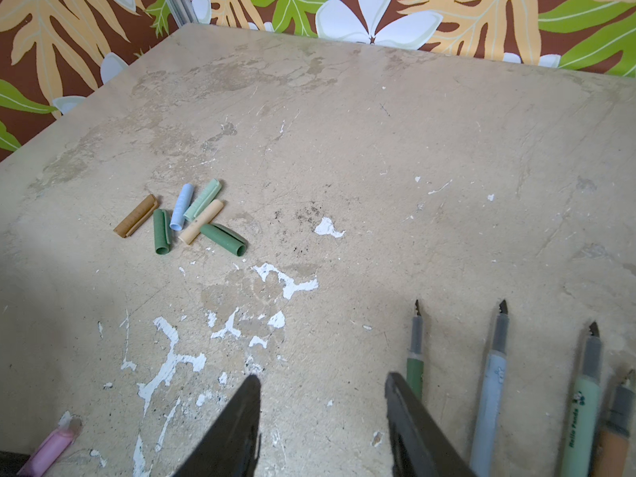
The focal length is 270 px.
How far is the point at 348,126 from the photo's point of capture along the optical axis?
1.140 ft

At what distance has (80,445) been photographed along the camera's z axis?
214 mm

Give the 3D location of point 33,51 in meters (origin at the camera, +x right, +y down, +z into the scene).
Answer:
(-0.494, -0.304, 0.470)

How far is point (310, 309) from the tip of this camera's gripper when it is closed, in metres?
0.14

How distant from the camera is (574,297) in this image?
0.678 feet

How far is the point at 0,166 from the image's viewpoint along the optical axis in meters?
0.44

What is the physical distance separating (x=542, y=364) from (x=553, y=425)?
0.113 feet

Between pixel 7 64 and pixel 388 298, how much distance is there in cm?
69.5

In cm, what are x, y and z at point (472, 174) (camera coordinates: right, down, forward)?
(16.1, -6.3, 27.9)

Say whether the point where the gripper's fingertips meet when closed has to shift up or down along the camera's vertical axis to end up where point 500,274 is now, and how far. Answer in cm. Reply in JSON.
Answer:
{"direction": "up", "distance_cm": 2.2}

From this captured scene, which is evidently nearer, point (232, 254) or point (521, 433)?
point (521, 433)

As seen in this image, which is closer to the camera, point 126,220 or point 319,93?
point 126,220

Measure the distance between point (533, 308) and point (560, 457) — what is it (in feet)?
0.29

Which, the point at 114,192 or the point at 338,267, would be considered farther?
the point at 114,192

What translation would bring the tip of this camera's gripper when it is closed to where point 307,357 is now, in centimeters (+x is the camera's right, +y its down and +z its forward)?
(-0.8, 4.0, 12.3)

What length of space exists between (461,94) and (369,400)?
0.35 metres

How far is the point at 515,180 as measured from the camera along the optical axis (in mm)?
267

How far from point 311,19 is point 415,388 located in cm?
58.2

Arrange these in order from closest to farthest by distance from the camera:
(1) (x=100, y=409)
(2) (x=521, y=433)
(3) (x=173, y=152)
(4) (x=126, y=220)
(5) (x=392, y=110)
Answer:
(2) (x=521, y=433) → (1) (x=100, y=409) → (4) (x=126, y=220) → (5) (x=392, y=110) → (3) (x=173, y=152)

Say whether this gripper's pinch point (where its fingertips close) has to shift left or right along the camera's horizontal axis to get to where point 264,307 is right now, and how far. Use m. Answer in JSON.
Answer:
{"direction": "left", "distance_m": 0.048}

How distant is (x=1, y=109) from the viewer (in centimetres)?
46.1

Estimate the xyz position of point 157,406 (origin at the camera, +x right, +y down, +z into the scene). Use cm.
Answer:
(-13.0, 12.7, 21.8)

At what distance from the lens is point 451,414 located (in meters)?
0.18

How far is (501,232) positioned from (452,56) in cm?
28.5

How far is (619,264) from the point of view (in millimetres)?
213

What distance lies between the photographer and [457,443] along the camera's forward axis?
0.18 meters

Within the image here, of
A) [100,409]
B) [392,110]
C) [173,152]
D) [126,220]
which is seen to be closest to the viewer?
[100,409]
